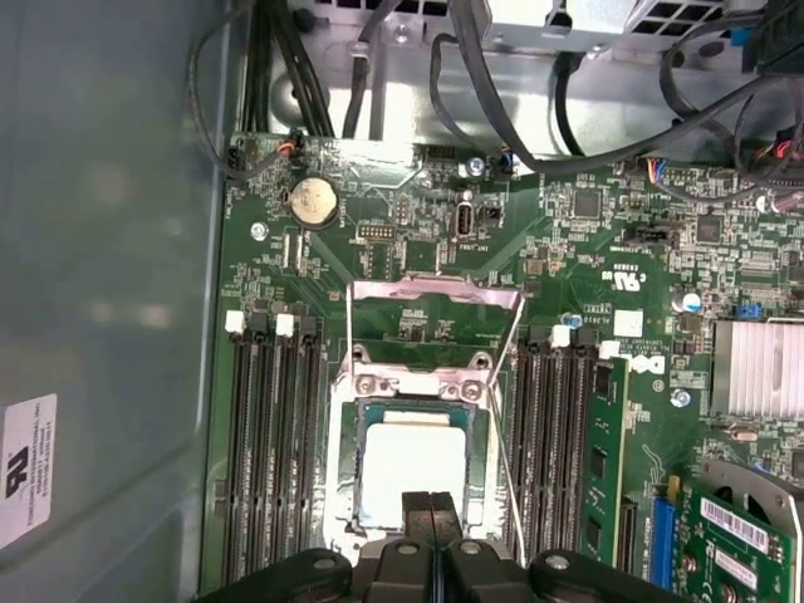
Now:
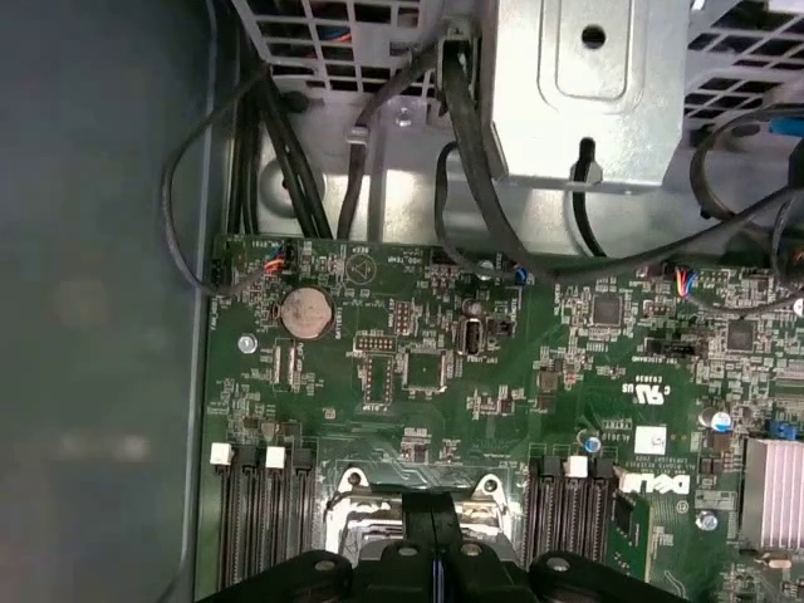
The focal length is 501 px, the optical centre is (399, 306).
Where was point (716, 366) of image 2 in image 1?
[687, 256]
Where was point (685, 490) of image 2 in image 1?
[660, 370]
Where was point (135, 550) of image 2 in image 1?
[159, 386]
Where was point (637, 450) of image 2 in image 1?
[616, 332]
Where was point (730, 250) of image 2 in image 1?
[697, 160]
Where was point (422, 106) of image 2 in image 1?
[419, 24]
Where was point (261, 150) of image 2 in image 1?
[272, 65]
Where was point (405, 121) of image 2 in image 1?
[402, 37]
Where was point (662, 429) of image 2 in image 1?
[639, 313]
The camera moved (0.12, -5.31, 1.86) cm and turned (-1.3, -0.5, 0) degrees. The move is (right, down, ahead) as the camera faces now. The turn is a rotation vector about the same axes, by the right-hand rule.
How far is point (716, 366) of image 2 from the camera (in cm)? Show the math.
Match in image 1: (687, 256)
Lens distortion: small
With the camera's turn undone = (687, 256) rotated by (1.3, 0.5, 0) degrees = (694, 244)
Disparity in y = 244 − 366 = -122 px
Pixels from centre = 244 − 306 = -62 px
Depth = (focal length × move down − pixels from centre × move ahead) ÷ disparity = (501 × (-5.31) − (-62) × 1.86) ÷ (-122) = (-2660.31 − (-115.32)) ÷ (-122) = -2544.99 ÷ (-122) = 20.9 cm
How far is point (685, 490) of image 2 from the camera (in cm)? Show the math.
Match in image 1: (660, 370)
Lens distortion: small
With the camera's turn undone = (660, 370) rotated by (1.3, 0.5, 0) degrees = (665, 359)
Disparity in y = 359 − 490 = -131 px
Pixels from centre = 359 − 306 = 53 px
Depth = (focal length × move down − pixels from centre × move ahead) ÷ disparity = (501 × (-5.31) − 53 × 1.86) ÷ (-131) = (-2660.31 − 98.58) ÷ (-131) = -2758.89 ÷ (-131) = 21.1 cm
